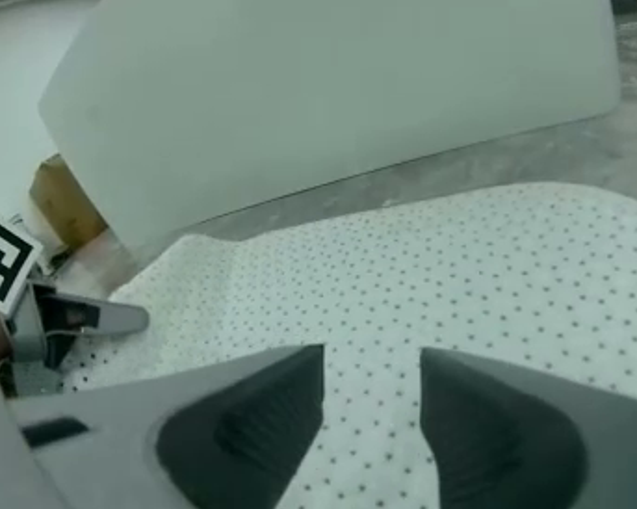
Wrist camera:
From where the picture was taken, the flat mat seen at (539, 281) is about 171 mm away.
A string stretched from the surface at (262, 8) to the flat mat seen at (539, 281) would measure 509 mm.
The Euclidean distance from the surface at (394, 283) to the surface at (435, 166) measures 241 mm.
From the lens, the surface at (435, 166) is about 389 mm away.
Of the surface at (164, 103) and the surface at (272, 99), the one nearer the lens is the surface at (272, 99).
The range from the camera to the surface at (311, 149) is 487 mm.
The depth of the surface at (262, 8) is 343 mm.
Of the surface at (394, 283) and the surface at (288, 221), the camera is closer to the surface at (394, 283).
